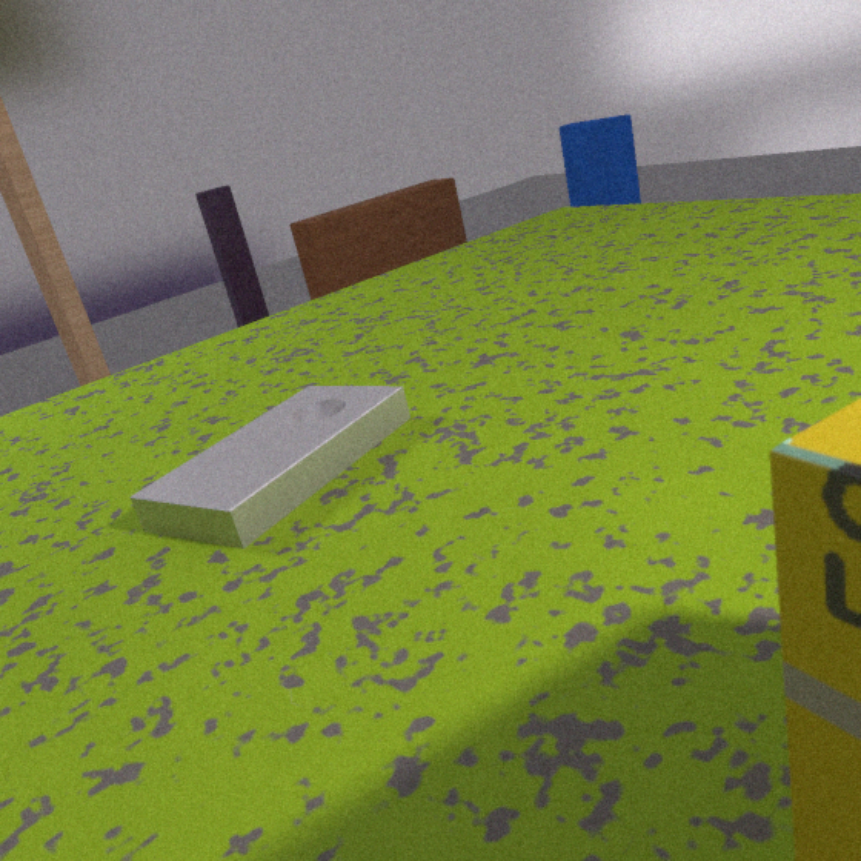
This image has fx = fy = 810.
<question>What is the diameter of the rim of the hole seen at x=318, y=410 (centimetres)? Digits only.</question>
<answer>2</answer>
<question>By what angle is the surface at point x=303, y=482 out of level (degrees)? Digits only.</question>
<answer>90</answer>
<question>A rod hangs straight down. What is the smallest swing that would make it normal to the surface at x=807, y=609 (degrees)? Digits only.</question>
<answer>90</answer>
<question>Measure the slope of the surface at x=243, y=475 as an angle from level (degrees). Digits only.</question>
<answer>0</answer>
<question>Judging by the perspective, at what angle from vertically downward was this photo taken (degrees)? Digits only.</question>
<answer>68</answer>
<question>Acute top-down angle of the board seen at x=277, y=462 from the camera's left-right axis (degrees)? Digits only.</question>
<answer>58</answer>
